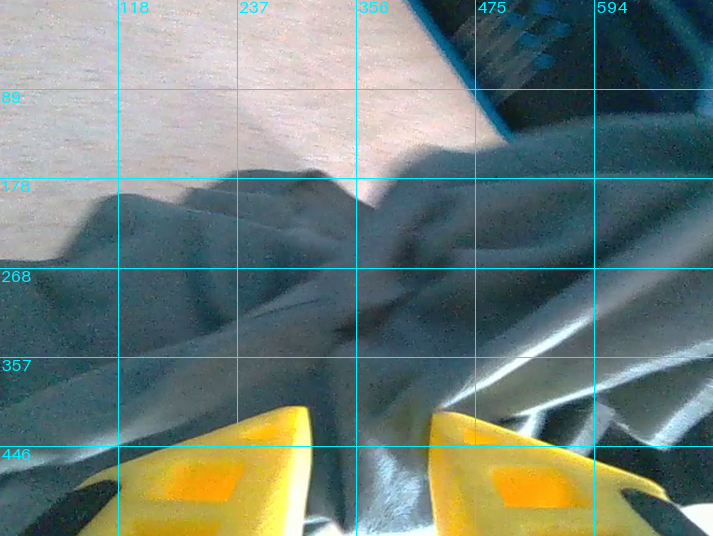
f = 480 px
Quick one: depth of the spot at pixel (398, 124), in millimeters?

approx. 551 millimetres

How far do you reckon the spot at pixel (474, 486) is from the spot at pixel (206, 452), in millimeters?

approx. 39 millimetres

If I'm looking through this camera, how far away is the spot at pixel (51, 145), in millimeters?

approx. 312 millimetres

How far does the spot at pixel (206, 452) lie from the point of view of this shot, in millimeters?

approx. 73 millimetres

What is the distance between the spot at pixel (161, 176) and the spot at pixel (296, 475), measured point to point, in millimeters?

approx. 314 millimetres

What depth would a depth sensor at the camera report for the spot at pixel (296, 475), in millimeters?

approx. 81 millimetres

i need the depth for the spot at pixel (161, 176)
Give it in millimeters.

approx. 349 millimetres

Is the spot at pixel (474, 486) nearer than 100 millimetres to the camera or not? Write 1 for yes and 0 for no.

1

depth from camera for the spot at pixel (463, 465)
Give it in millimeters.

approx. 69 millimetres

